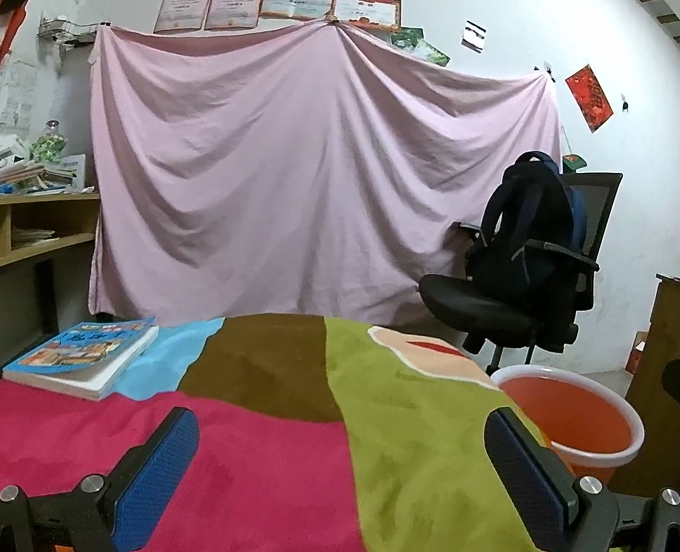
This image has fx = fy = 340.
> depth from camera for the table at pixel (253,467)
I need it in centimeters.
Around 19.2 centimeters.
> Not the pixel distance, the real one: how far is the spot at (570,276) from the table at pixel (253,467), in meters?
Around 0.826 meters.
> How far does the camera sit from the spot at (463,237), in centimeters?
Around 125.2 centimeters.
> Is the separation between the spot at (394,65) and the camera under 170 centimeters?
Yes.
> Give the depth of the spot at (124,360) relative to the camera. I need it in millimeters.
Around 317 millimeters.
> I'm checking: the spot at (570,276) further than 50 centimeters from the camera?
Yes.
